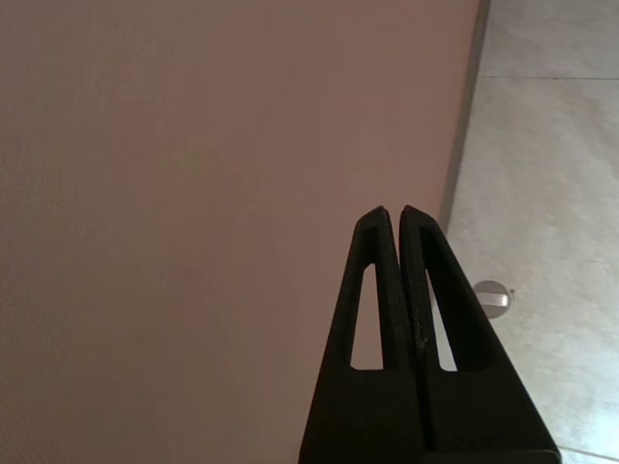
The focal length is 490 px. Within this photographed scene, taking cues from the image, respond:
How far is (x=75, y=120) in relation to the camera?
0.26 meters

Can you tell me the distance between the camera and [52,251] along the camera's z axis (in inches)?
10.22

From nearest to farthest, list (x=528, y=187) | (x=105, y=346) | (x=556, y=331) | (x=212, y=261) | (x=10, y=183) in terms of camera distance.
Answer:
(x=10, y=183) → (x=105, y=346) → (x=212, y=261) → (x=556, y=331) → (x=528, y=187)

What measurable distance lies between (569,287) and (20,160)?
69.2cm

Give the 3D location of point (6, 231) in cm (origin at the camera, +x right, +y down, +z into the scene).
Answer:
(-14.4, 0.0, 24.2)

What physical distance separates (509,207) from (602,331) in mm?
237

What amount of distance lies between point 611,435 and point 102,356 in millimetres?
616

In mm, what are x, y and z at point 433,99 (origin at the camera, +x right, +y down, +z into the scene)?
(177, -191, 696)

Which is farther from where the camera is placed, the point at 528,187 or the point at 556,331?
the point at 528,187

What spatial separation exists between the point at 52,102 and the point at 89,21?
4.8cm

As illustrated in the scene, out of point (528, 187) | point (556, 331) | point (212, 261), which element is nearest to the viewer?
point (212, 261)

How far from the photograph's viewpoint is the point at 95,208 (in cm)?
27.7

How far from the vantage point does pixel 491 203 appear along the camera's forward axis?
2.582 feet

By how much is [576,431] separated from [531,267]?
239mm

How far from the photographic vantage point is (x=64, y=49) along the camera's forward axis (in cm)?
25.6

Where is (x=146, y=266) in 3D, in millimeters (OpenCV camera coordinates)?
(-100, 21, 305)

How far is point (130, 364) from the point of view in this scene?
0.30m

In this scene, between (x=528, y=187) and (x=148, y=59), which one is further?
(x=528, y=187)

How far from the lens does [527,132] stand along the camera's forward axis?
2.729 ft

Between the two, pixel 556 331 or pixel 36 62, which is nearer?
pixel 36 62

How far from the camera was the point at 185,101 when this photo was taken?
0.32m

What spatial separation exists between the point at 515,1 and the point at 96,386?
3.453 feet

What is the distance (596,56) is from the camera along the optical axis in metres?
0.86
